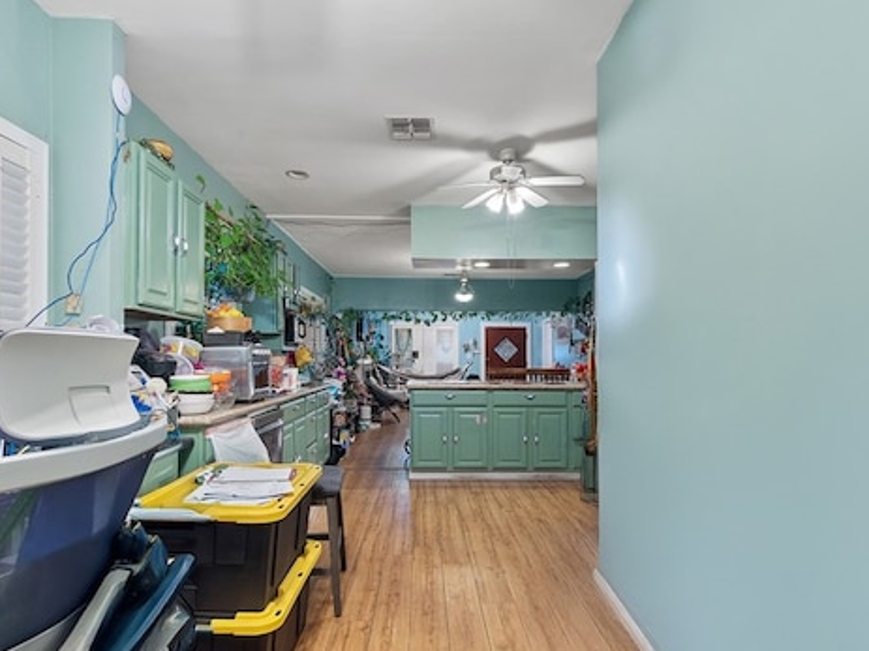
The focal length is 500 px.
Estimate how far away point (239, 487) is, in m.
1.80
